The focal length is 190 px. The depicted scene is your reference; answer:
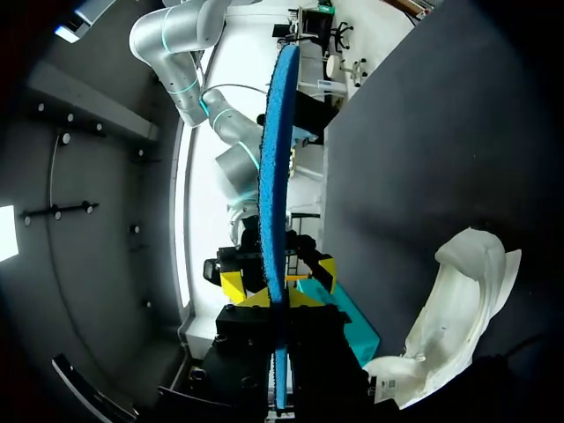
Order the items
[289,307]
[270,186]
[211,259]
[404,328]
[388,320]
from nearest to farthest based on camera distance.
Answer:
[270,186]
[289,307]
[404,328]
[388,320]
[211,259]

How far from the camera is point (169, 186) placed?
2.658m

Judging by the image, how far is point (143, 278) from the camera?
2541mm

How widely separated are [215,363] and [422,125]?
390 millimetres

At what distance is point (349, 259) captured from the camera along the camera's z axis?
54.4 cm

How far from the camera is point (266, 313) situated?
0.251 ft

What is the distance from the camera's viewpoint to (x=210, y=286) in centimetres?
317.4

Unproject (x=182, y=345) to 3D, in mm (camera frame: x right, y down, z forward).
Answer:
(-1852, 2436, 2538)

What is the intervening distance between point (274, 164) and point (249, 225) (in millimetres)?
222

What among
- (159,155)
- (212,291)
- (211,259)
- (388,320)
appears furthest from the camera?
(212,291)

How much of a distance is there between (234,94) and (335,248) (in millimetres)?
3351

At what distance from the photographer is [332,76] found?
5.716 feet

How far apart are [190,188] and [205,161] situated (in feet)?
1.756

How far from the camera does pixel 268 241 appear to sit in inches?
2.77

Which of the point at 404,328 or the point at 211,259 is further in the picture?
the point at 211,259

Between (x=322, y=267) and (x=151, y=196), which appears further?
(x=151, y=196)

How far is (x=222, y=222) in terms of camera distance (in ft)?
10.007

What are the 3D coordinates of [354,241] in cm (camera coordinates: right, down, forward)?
(21.8, 7.3, 51.8)

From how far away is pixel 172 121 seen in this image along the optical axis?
2.540 m

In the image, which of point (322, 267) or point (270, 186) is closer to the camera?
point (270, 186)

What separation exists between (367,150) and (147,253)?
11.571 feet

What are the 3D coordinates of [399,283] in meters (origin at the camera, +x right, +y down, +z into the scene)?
(0.230, 0.130, 0.291)

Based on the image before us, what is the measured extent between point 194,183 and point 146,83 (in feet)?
7.038
